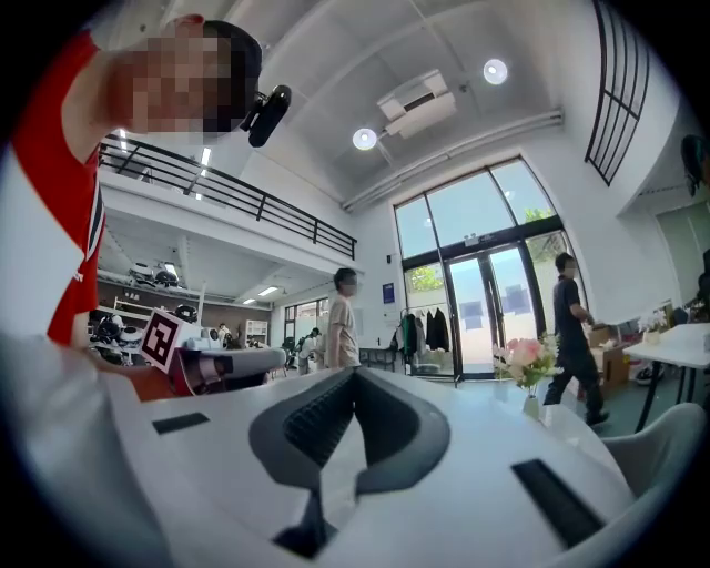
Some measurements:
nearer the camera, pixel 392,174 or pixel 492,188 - Pixel 492,188.
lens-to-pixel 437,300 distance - 3.31 meters.
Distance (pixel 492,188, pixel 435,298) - 2.90 meters.
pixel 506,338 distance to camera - 2.34 meters.
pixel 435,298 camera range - 3.35 meters.
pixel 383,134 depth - 3.08 meters.
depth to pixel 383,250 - 4.13 meters.
